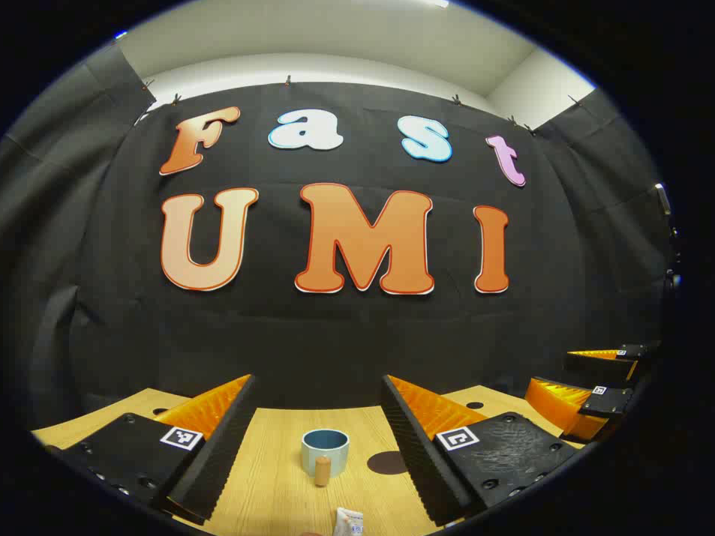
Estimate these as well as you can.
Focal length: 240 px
Which is nearest the camera out of the cup located at (325, 450) and point (386, 193)?
A) point (386, 193) B) the cup located at (325, 450)
B) the cup located at (325, 450)
What is the depth value of point (301, 257)?
A) 593 millimeters B) 1008 millimeters
A) 593 millimeters
Note to self: check how much farther point (503, 191) is from the camera than point (288, 327).
A) 109 millimeters B) 165 millimeters C) 383 millimeters D) 252 millimeters
B) 165 millimeters
Guess how far point (507, 267) is from the lens.
A) 427 millimeters B) 254 millimeters C) 151 millimeters D) 720 millimeters
D) 720 millimeters
Give me the depth of point (203, 146).
A) 344 millimeters B) 874 millimeters C) 548 millimeters D) 216 millimeters
C) 548 millimeters
Find the distance between point (226, 154) and the camera.
A) 175 millimeters B) 315 millimeters C) 1015 millimeters D) 565 millimeters
D) 565 millimeters
